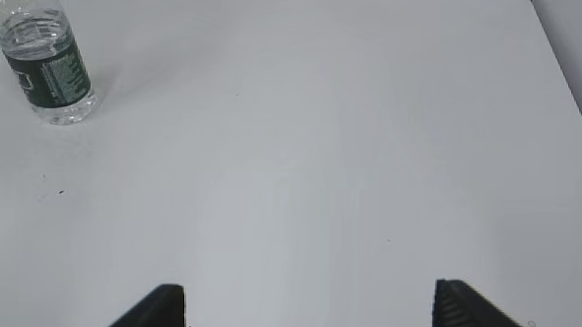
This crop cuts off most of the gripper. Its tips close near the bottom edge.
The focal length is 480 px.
### What is the bottle's position relative to the fingertips, in the tool frame?
A: left by 218 mm / down by 21 mm / forward by 340 mm B: left by 218 mm / up by 21 mm / forward by 340 mm C: right by 218 mm / up by 21 mm / forward by 340 mm D: right by 218 mm / down by 21 mm / forward by 340 mm
B

